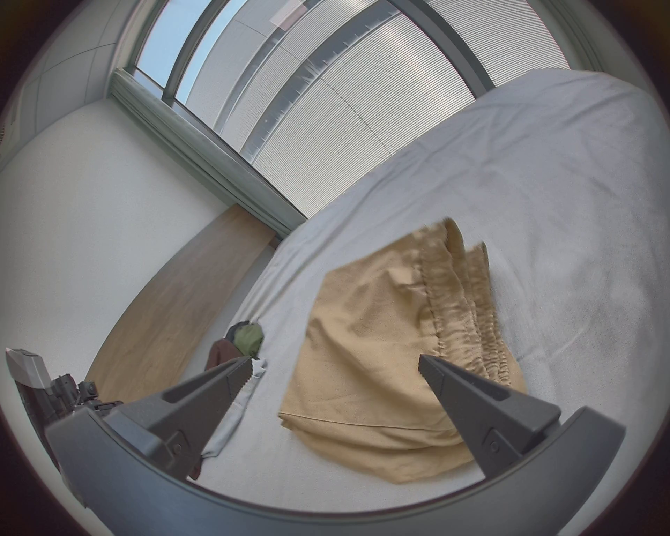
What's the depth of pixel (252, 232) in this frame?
1.213m.

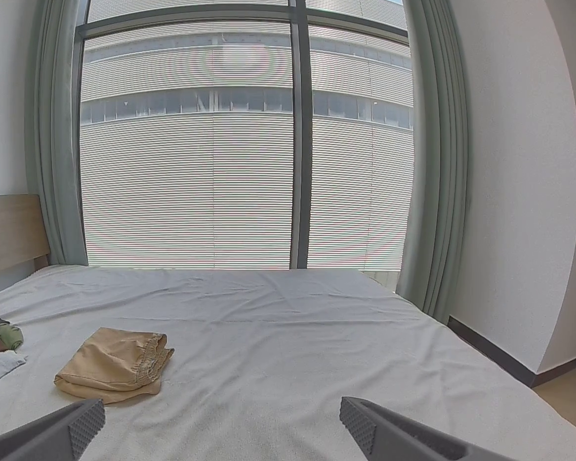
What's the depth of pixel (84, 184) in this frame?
1.288m.

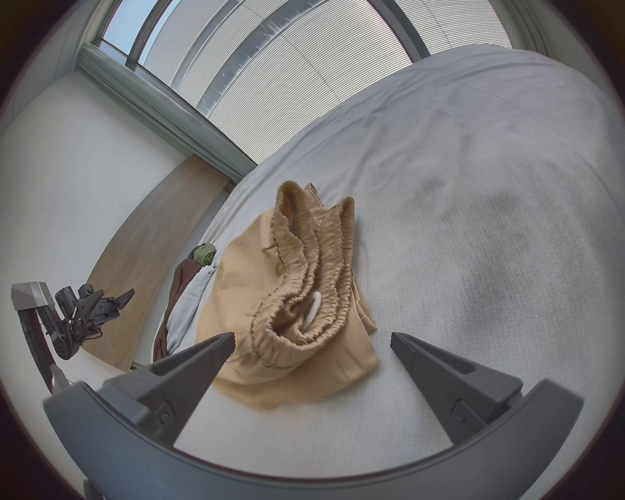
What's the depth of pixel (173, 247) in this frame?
0.847m.

